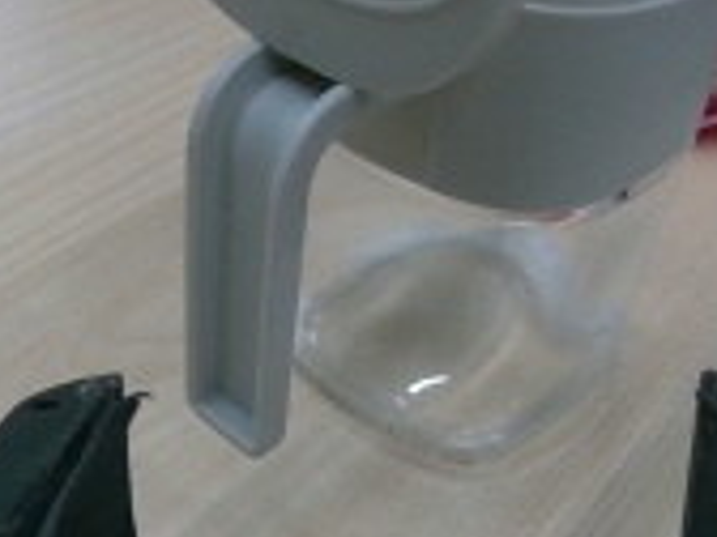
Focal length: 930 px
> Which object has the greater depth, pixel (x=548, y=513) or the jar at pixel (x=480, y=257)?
The jar at pixel (x=480, y=257)
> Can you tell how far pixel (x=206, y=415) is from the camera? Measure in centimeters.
~17.3 centimeters
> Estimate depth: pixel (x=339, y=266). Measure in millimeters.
~256 millimeters
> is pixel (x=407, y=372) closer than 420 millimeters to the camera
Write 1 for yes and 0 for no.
1
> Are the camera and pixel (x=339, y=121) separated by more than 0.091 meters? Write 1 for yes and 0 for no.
1
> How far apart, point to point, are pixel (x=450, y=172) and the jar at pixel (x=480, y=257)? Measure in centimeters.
~10.8 centimeters
